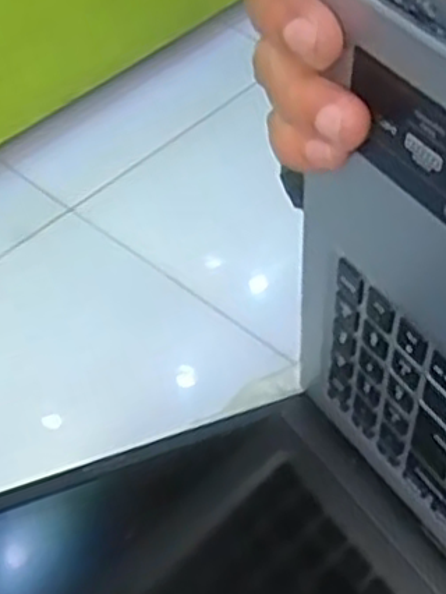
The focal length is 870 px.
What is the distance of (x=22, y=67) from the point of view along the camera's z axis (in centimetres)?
132.2

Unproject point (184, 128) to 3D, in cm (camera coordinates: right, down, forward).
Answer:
(-6.7, -29.4, 150.4)

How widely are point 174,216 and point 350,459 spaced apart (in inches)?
44.98

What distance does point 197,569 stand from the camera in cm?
41.7

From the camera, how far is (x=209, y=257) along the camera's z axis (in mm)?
1576

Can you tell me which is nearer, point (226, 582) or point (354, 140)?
point (354, 140)

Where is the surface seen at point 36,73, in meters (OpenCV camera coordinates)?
(-0.295, -0.354, 1.356)

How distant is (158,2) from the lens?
147.5 centimetres

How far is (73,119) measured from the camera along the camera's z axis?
144.9 cm

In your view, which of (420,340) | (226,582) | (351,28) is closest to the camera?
(351,28)

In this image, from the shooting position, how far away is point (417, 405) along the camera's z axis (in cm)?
31.9

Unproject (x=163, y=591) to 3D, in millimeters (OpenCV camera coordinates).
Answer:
(-28, 138, 424)

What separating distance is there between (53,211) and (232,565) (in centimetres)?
100.2

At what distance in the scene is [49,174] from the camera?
138.0cm

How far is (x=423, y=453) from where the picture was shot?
337mm

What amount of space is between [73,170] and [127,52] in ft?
0.85

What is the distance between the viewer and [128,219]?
144.2cm

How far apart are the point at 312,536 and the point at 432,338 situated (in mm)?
152

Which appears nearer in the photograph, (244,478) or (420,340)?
(420,340)

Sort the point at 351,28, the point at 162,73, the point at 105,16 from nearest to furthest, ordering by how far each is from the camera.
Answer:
1. the point at 351,28
2. the point at 105,16
3. the point at 162,73

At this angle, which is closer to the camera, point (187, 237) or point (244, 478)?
point (244, 478)

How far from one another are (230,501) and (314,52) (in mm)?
253

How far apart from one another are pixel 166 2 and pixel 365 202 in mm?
1314
